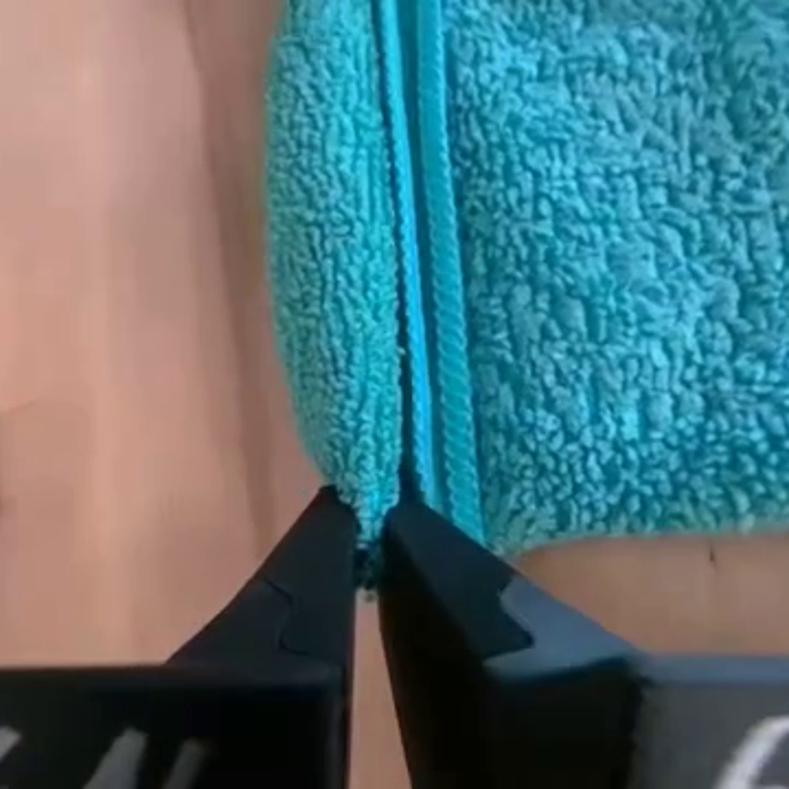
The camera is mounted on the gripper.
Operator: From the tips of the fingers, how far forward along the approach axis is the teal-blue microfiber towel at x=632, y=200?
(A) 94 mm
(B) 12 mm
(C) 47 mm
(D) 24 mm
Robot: B
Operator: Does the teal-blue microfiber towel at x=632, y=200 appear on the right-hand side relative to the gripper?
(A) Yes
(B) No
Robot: A
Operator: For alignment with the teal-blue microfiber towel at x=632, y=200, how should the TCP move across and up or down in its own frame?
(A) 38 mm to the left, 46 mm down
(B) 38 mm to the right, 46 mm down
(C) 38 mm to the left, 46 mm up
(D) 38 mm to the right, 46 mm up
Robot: D
